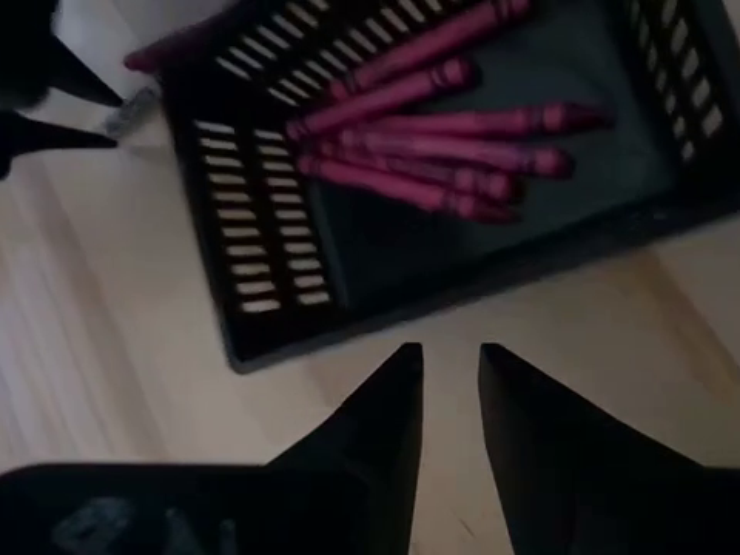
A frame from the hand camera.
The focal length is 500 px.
Guess how far the black tray @ (x=284, y=264) is from the lens.
Options: 9.5 centimetres | 18.7 centimetres
18.7 centimetres
Quick one: is the black tray @ (x=284, y=264) leftward of the tool tip?
Options: Yes | No
Yes
